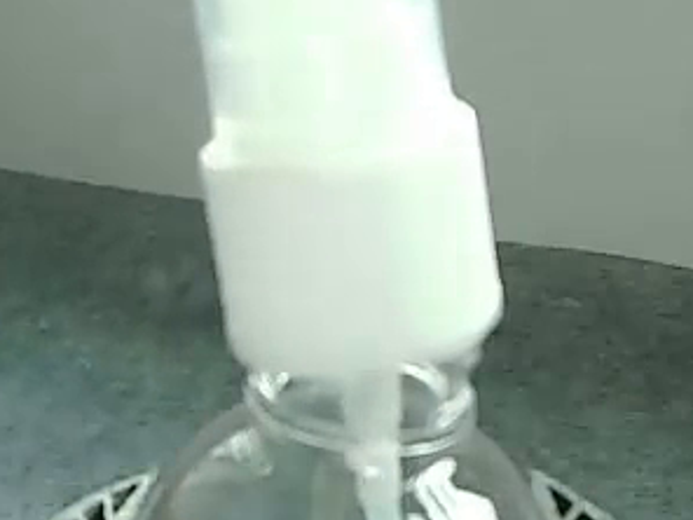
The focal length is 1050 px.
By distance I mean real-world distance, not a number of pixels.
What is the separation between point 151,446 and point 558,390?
0.159 meters

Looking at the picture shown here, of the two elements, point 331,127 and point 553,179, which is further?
point 553,179

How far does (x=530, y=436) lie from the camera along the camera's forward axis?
1.288ft

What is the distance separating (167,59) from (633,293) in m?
0.245

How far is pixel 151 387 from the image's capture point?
428 millimetres

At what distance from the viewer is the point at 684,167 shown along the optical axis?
0.453 m

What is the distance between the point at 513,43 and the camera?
0.449 meters

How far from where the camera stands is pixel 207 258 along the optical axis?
1.659 ft

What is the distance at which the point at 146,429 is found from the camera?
407 mm

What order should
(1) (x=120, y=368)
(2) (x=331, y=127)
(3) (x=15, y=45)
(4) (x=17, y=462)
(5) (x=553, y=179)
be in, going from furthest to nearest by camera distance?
(3) (x=15, y=45), (5) (x=553, y=179), (1) (x=120, y=368), (4) (x=17, y=462), (2) (x=331, y=127)

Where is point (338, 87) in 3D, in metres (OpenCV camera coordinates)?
(-0.001, -0.013, 0.081)

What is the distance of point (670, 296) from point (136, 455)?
0.233 metres

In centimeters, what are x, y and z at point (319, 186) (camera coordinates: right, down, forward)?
(-0.2, -0.6, 8.0)

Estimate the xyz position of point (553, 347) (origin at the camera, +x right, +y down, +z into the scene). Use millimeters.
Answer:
(85, 36, 435)

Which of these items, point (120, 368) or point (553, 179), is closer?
point (120, 368)

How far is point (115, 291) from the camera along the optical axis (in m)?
0.486

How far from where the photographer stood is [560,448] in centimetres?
38.7

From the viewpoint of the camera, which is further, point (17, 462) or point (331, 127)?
point (17, 462)

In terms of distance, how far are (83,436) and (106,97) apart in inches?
8.09

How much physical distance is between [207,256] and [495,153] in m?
0.144

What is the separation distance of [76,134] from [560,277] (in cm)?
26.7

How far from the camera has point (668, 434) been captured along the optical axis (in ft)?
1.279

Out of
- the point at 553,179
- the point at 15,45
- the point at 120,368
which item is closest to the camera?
the point at 120,368
